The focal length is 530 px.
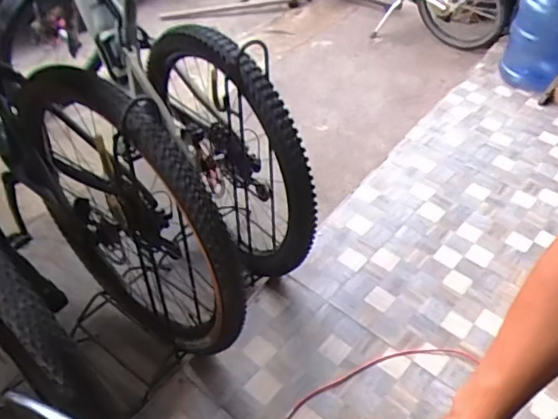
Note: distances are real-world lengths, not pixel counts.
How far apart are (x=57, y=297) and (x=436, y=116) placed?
5.136ft

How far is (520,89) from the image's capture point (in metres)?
2.249

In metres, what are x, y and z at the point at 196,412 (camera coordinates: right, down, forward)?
(-0.185, 0.459, 1.191)

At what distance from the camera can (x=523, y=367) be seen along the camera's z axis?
46.3 cm

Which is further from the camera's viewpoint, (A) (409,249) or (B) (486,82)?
(B) (486,82)

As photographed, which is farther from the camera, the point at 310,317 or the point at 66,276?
the point at 66,276

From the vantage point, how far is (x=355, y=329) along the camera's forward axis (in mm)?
1374

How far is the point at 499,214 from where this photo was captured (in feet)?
5.639

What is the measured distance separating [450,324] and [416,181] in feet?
1.880

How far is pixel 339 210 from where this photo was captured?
5.485 ft

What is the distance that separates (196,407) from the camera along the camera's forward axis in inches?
47.29

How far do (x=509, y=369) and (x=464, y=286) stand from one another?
1064mm

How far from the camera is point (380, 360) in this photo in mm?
1308

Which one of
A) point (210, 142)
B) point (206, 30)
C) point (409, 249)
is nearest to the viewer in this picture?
point (206, 30)

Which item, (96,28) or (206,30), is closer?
(206,30)

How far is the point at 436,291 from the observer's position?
1463 millimetres

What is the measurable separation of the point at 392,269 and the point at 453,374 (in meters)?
0.348

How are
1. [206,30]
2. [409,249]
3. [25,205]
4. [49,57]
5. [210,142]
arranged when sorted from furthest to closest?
[49,57] → [25,205] → [409,249] → [210,142] → [206,30]

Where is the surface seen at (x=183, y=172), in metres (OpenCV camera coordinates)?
(-0.164, -0.063, 0.906)

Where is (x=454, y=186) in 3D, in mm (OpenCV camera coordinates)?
(602, -77, 1809)

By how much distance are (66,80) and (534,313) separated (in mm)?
856

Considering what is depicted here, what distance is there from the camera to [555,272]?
1.407ft

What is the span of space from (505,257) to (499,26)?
1.539 m
